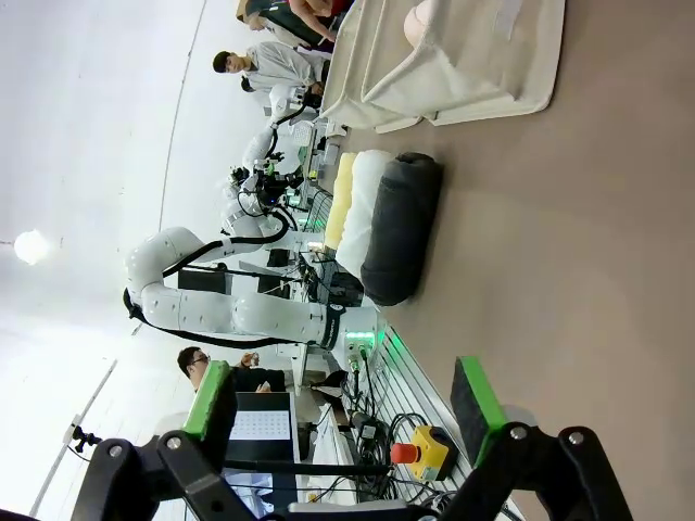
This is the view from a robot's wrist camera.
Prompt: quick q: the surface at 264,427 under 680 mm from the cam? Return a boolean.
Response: false

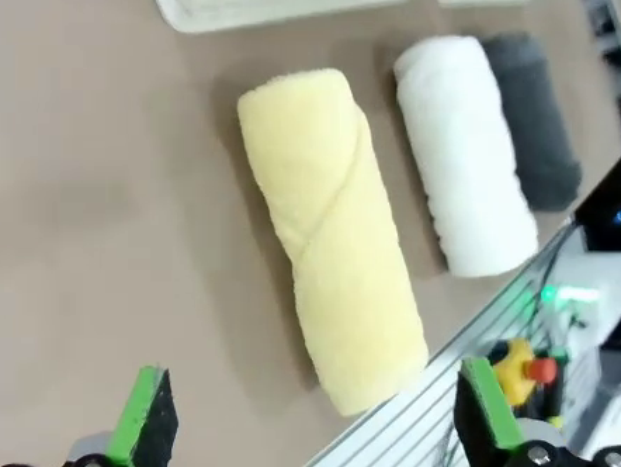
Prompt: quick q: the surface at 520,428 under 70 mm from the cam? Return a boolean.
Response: false

